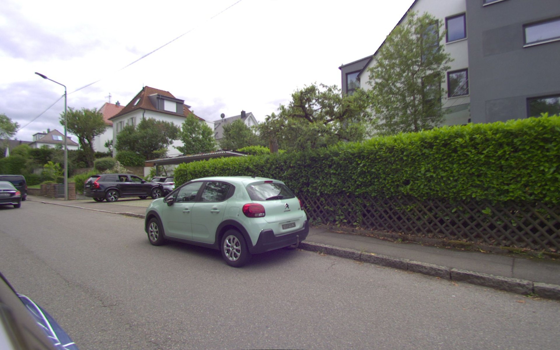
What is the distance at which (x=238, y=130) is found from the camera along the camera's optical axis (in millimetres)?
42730

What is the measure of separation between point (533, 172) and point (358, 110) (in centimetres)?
517

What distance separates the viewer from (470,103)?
1247 centimetres

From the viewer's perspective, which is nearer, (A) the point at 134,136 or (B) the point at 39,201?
(B) the point at 39,201

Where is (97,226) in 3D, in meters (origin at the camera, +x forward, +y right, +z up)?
(9.35, -5.72, -1.64)

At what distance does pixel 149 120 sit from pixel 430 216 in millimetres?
30605

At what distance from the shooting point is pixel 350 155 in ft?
23.6

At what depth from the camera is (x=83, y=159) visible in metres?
39.1

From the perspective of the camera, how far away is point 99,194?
17.5 meters

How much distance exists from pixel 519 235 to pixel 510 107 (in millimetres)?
9103

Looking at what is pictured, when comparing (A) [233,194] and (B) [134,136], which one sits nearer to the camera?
(A) [233,194]

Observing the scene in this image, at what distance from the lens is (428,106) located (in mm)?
12988

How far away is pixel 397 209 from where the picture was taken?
6328mm

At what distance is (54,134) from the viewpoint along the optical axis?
69023 millimetres

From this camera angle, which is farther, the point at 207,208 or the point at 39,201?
the point at 39,201

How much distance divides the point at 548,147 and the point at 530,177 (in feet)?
1.74

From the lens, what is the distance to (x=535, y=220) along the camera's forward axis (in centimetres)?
478

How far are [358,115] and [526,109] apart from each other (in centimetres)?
759

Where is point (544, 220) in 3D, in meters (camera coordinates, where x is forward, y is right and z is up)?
(4.80, 4.44, -0.75)

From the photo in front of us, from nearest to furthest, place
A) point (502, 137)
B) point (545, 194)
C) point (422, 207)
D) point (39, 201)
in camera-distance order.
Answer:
point (545, 194) → point (502, 137) → point (422, 207) → point (39, 201)

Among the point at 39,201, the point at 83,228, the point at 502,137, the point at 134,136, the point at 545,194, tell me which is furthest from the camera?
the point at 134,136

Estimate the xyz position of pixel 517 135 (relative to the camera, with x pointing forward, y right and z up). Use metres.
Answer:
(5.08, 4.23, 0.66)

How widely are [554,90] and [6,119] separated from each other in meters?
82.9
